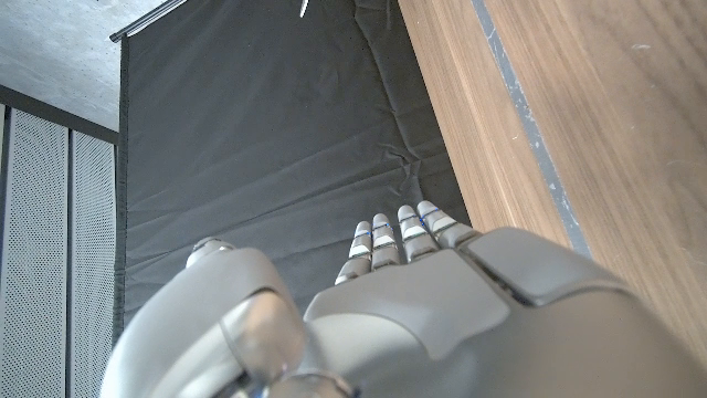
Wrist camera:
Depth to pixel (523, 124), please. Round it. Tell me briefly.

Measured from the camera, pixel (523, 124) is 9 inches away.

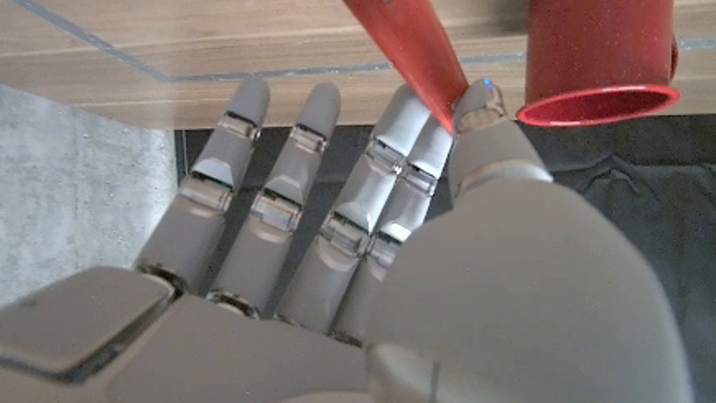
Depth to pixel (4, 287), please. Round it. Tell me briefly.

Measured from the camera, pixel (4, 287) is 18 inches away.

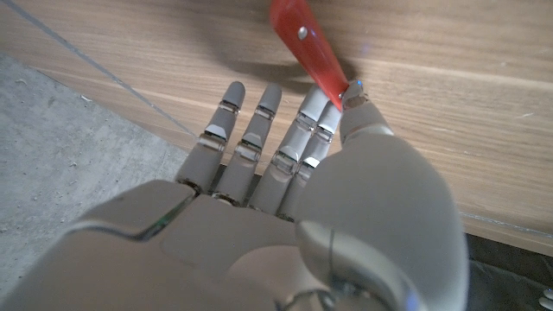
Depth to pixel (435, 84), please. Round it. Tell me briefly.

Measured from the camera, pixel (435, 84) is 5 inches away.

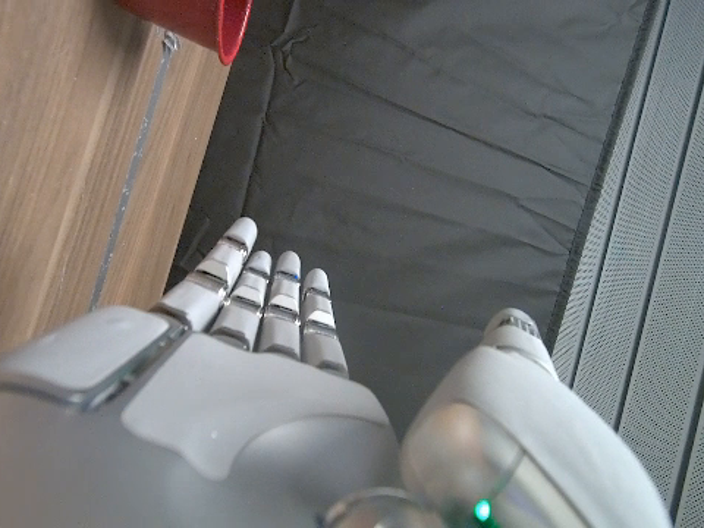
Depth to pixel (638, 275), please. Round it. Tell me briefly.

Measured from the camera, pixel (638, 275) is 49 inches away.

